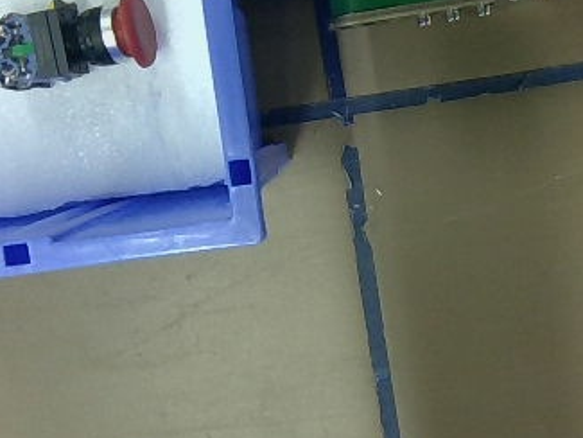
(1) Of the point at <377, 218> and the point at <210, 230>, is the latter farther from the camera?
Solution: No.
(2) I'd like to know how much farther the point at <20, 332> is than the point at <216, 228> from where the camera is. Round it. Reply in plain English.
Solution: The point at <20, 332> is farther by 16 cm.
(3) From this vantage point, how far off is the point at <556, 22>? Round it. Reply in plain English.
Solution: Approximately 45 cm.
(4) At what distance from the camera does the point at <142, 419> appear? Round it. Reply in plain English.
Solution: It's roughly 50 cm from the lens.
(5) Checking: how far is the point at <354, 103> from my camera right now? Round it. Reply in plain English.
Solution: Roughly 47 cm.
